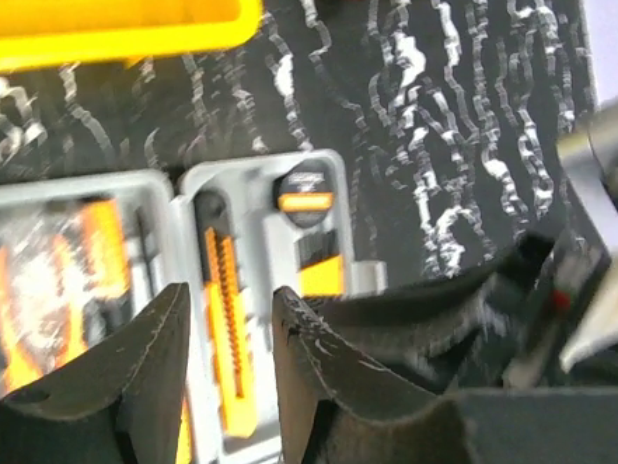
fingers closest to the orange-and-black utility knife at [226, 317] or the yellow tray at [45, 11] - the orange-and-black utility knife
